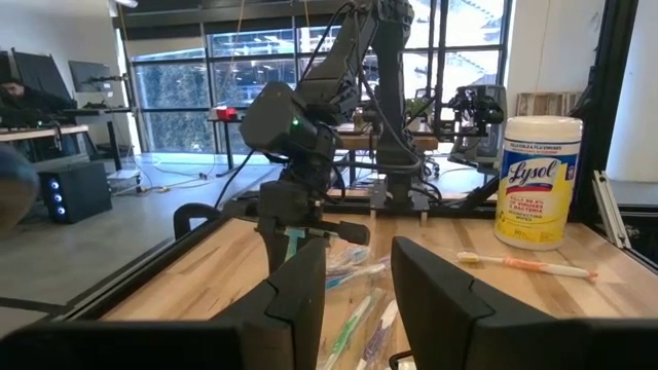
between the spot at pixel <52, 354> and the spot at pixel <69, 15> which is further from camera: spot at pixel <69, 15>
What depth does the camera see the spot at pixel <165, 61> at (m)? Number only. 5.092
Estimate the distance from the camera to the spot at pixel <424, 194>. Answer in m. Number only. 0.730
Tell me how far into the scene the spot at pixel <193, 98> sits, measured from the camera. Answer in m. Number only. 5.157
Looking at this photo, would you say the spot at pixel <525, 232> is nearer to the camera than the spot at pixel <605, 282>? no
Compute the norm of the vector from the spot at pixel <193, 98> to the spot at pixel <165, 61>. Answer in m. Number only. 0.704
